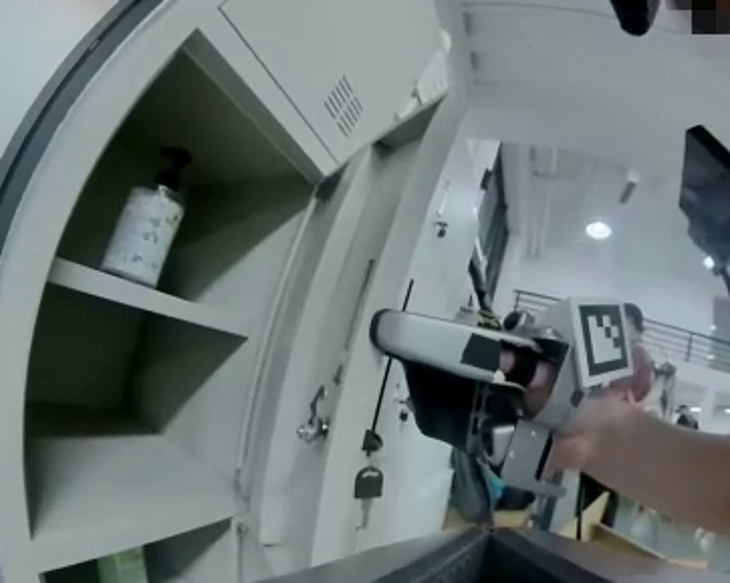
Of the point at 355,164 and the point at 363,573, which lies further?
the point at 355,164

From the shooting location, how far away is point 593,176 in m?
4.15

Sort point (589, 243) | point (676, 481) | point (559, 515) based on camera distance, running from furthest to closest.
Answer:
point (589, 243) → point (559, 515) → point (676, 481)

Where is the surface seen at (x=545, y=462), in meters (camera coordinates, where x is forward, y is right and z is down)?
(0.168, 0.125, 0.121)

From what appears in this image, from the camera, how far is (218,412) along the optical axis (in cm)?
33.4

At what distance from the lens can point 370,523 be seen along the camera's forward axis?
65.2 centimetres

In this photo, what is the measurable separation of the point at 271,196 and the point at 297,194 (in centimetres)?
5.4

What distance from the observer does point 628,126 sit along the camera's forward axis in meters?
1.24

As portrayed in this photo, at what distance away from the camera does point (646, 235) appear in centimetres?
432.4

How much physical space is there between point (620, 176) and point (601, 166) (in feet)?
1.18

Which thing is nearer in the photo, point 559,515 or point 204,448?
point 204,448

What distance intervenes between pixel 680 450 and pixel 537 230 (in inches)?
266.53

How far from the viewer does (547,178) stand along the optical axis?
4.71 metres

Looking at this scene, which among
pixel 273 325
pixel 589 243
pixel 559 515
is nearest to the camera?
pixel 273 325

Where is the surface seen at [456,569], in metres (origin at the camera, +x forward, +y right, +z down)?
(0.061, 0.020, 0.078)

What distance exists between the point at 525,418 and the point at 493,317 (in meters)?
1.94

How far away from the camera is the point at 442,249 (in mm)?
877

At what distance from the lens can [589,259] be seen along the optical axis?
5.50m

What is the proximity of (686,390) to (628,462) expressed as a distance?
6.80m

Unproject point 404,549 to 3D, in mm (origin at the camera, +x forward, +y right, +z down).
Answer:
(70, 6, 74)

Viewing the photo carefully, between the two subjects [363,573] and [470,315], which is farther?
[470,315]

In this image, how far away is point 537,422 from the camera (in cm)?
16.0

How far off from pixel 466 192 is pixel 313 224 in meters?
0.71
